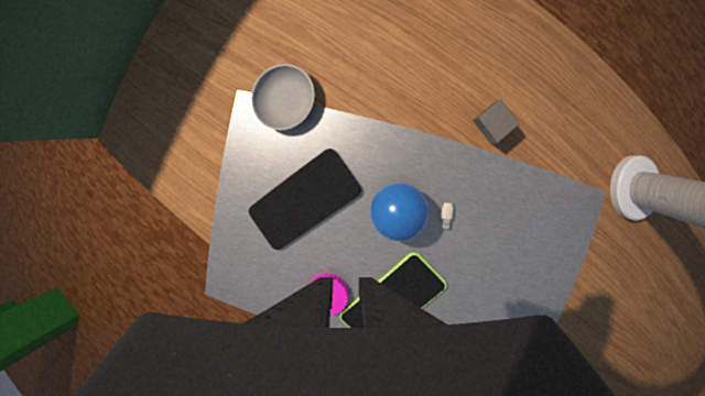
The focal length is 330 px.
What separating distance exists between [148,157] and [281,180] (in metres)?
0.23

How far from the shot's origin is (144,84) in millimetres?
436

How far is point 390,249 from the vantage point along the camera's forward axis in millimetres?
418

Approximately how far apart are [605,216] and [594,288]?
10.8cm

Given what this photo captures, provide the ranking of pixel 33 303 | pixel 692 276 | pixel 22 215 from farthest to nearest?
pixel 22 215 → pixel 33 303 → pixel 692 276

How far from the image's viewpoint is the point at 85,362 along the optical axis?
155.2 centimetres

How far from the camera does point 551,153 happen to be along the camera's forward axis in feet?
1.22

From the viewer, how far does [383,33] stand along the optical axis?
0.38 meters

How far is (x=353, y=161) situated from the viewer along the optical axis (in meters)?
0.41

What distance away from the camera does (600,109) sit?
0.35m

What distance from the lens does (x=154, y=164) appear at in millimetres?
452

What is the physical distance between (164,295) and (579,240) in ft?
5.07

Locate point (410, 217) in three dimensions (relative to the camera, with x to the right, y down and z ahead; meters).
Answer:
(0.060, 0.020, 0.344)

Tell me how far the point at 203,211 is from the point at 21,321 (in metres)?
1.87

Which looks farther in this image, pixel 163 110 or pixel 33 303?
pixel 33 303

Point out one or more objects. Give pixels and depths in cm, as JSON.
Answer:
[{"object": "block", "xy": [496, 121], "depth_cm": 34.3}, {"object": "bowl", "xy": [282, 97], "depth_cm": 40.5}, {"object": "phone", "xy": [304, 199], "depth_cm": 41.6}, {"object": "ball", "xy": [399, 211], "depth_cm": 34.3}, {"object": "plug", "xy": [446, 215], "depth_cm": 39.1}]

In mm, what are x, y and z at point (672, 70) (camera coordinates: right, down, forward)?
(1325, -527, 852)

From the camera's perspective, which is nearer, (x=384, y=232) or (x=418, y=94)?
(x=384, y=232)
